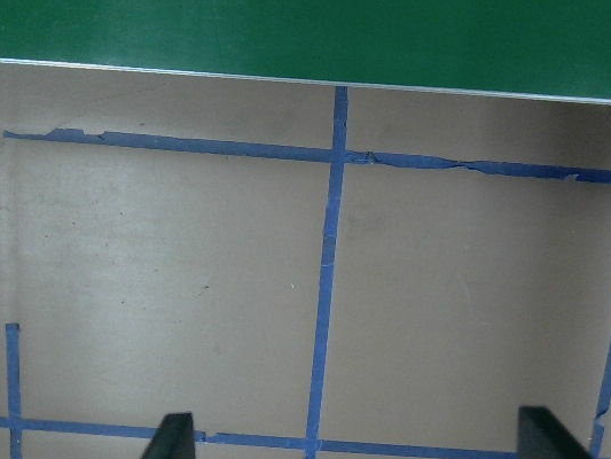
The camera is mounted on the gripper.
the point at (x=390, y=125) observed depth ... 40 cm.
depth to the point at (x=107, y=20) ... 32 cm.
distance camera to the point at (x=185, y=170) ... 41 cm.
the point at (x=49, y=123) to the point at (x=350, y=383) dist ... 31 cm.
depth at the point at (x=350, y=383) ... 44 cm.
the point at (x=56, y=364) depth estimate ... 44 cm.
